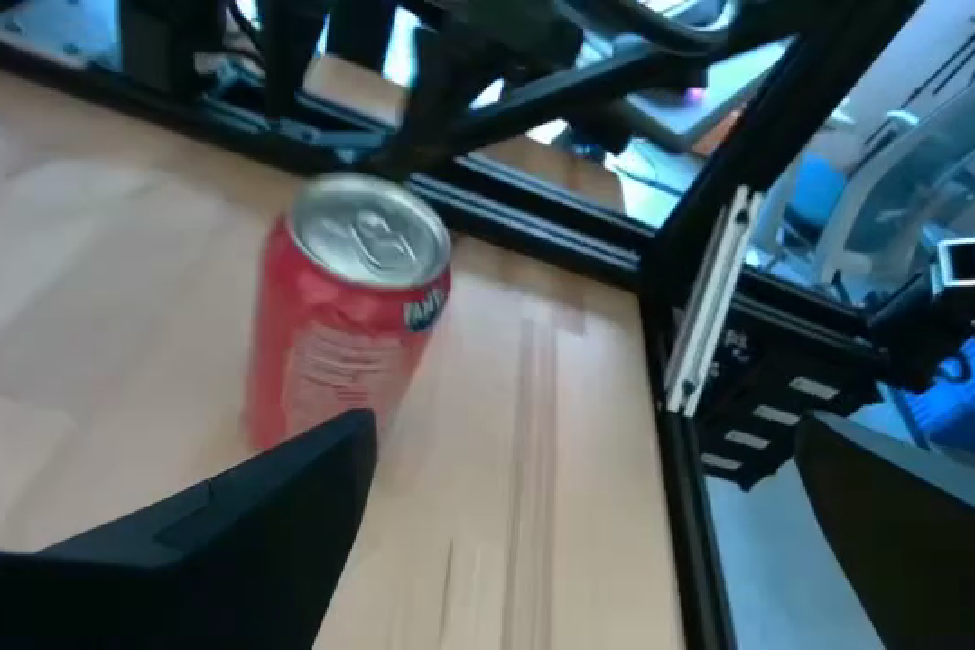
jaws-to-red can translation: left by 7cm, up by 1cm, forward by 8cm
